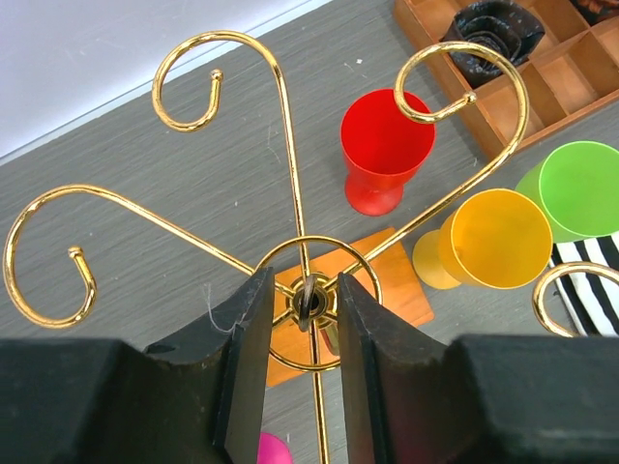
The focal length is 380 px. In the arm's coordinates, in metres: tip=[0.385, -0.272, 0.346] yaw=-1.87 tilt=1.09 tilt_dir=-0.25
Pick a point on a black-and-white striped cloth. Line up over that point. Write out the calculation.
Black-and-white striped cloth: pixel (590, 295)
Where the gripper would land: (303, 276)
Error right in the picture ≈ 0.312 m
Error up in the picture ≈ 0.011 m, ignoring height (the point only appears below the landing spot because of the viewpoint)
Picture right, in the arm's axes = (cos(yaw), sin(yaw)) = (cos(-1.87), sin(-1.87)) = (-0.295, -0.956)
Picture up, in the arm's axes = (-sin(yaw), cos(yaw)) = (0.956, -0.295)
Move = error right × picture right + error up × picture up = 0.312 × (-0.295, -0.956) + 0.011 × (0.956, -0.295) = (-0.082, -0.302) m
New position = tip + move = (0.385, -0.272) + (-0.082, -0.302) = (0.303, -0.574) m
Length of the move = √((-0.082)² + (-0.302)²) = 0.313 m
Lined up to begin with (within 0.02 m)? 0.313 ≥ 0.02, so no
